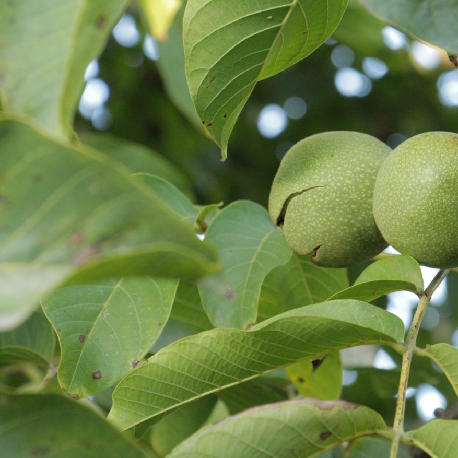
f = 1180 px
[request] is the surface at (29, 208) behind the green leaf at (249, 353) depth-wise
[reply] no
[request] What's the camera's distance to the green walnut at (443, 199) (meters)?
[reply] 0.374 meters
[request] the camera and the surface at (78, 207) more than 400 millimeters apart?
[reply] no
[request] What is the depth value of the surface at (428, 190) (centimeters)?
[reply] 37.4 centimeters
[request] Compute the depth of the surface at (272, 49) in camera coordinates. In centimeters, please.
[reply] 38.1 centimeters
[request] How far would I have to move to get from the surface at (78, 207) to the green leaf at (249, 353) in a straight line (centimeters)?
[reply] 9.2 centimeters
